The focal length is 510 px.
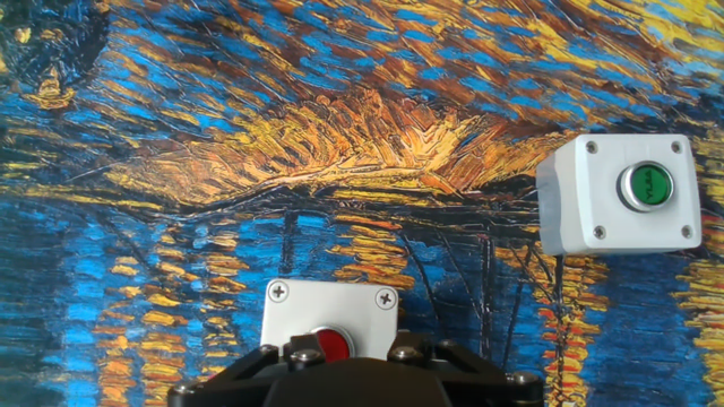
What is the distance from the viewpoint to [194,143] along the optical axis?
0.384 m

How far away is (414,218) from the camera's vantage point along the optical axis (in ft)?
1.235

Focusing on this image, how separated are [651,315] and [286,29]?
13.55 inches

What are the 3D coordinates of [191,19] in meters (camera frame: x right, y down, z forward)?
(-0.136, -0.140, 0.401)

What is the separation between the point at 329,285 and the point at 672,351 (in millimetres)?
257

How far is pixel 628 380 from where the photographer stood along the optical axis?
1.177ft

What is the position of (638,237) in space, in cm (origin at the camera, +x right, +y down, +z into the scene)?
(16.2, 2.3, 30.4)

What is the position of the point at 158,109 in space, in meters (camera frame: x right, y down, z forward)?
(-0.156, -0.068, 0.388)

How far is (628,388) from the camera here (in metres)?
0.358

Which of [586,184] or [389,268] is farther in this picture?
[389,268]

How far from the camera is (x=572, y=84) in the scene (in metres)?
0.397

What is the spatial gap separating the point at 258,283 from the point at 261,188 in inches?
2.73

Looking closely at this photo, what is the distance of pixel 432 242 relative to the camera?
1.226ft

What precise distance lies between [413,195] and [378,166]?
0.034 m

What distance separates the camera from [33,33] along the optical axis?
39.7 centimetres

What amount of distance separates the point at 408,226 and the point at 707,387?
23.7 centimetres

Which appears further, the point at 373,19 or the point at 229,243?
the point at 373,19

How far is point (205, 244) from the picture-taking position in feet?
1.215

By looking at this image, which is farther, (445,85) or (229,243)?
(445,85)

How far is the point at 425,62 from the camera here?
1.307ft
